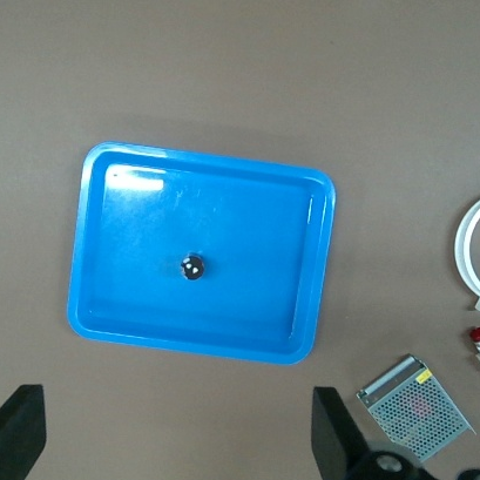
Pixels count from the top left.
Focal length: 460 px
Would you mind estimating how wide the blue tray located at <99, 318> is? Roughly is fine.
about 33 cm
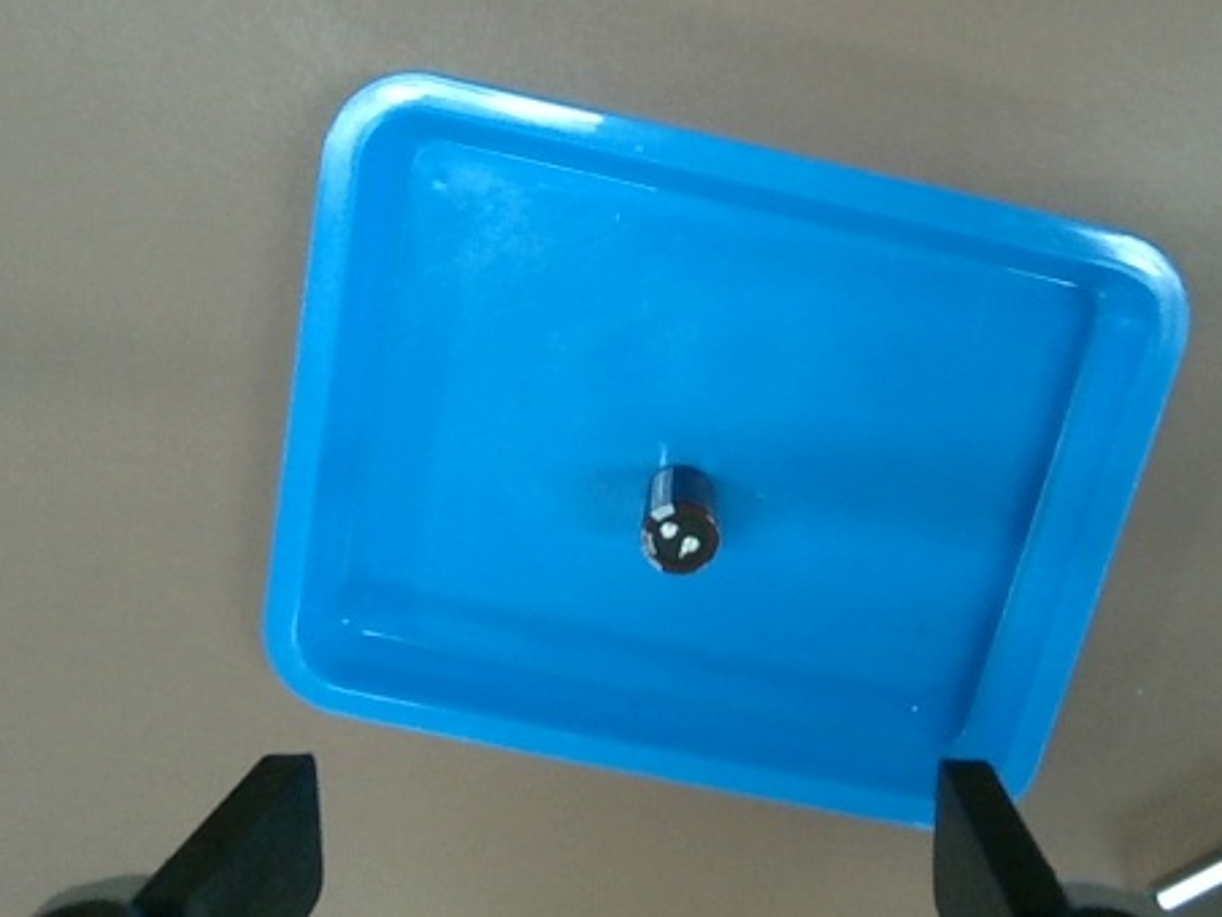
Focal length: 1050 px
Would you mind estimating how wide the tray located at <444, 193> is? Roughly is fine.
about 33 cm
